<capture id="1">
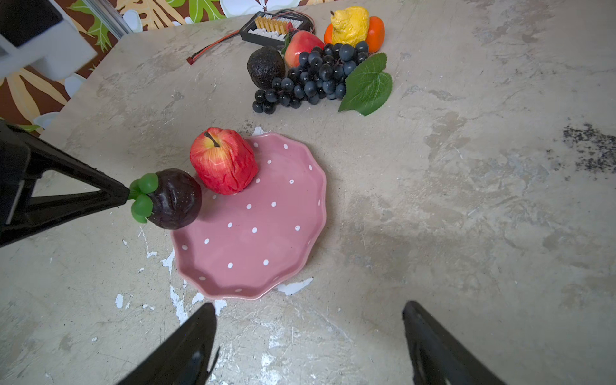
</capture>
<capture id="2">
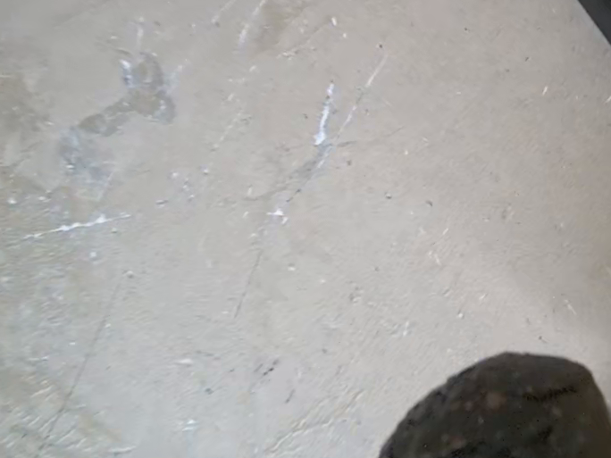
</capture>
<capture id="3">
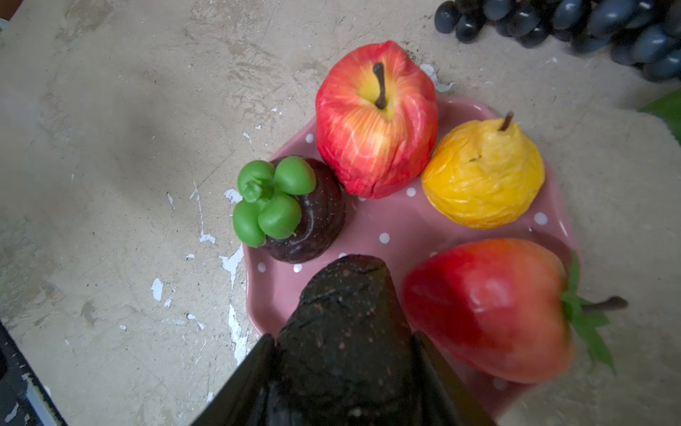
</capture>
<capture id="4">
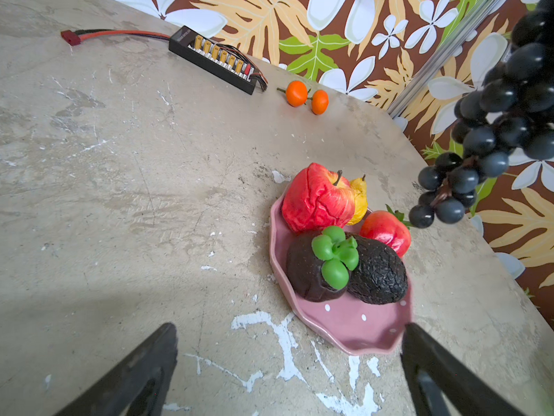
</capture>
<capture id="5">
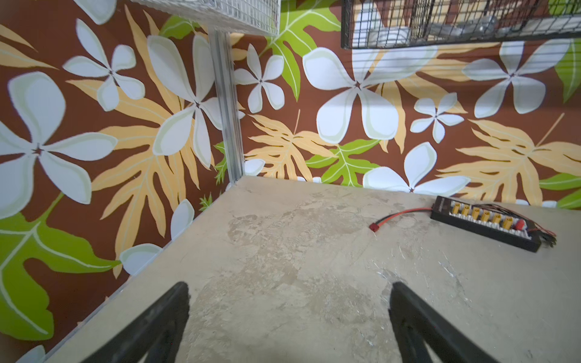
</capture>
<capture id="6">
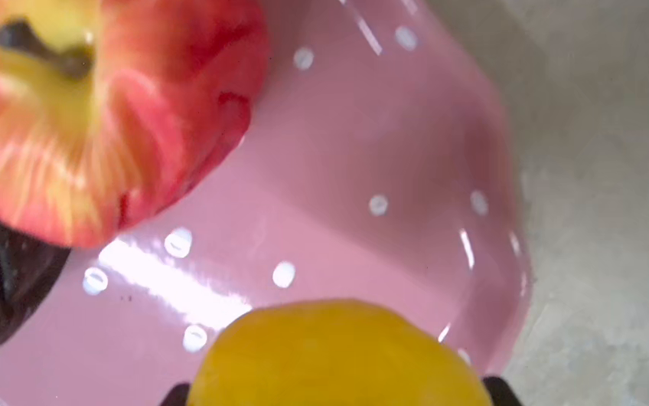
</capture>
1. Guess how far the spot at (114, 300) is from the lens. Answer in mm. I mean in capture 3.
211
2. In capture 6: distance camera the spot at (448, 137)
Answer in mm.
147
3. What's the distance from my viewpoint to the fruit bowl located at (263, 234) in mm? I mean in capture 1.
251
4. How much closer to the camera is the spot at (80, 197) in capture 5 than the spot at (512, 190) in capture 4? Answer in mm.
289
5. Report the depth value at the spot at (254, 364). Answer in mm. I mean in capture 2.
247
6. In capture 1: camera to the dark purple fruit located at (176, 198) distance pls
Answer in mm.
218
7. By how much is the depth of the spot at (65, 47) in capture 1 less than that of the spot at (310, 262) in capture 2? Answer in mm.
119
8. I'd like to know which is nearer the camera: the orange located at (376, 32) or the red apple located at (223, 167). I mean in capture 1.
red apple
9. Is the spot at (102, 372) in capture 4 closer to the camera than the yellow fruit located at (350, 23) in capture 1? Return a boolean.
true
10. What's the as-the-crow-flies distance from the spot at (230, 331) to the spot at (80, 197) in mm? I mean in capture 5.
247
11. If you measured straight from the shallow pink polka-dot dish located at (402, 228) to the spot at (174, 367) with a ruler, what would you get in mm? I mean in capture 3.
202
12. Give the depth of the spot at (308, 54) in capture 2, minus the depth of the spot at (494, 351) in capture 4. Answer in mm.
-53
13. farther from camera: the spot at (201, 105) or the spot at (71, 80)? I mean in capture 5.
spot at (201, 105)
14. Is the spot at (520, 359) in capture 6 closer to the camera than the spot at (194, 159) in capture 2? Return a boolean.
true
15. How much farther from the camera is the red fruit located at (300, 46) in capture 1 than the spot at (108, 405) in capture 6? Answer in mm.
150
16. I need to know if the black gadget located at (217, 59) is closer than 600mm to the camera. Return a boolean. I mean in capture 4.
true
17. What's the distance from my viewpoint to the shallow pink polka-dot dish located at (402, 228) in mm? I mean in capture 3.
160
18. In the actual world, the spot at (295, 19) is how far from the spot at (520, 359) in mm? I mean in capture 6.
128
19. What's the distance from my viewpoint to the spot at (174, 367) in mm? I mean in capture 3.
188
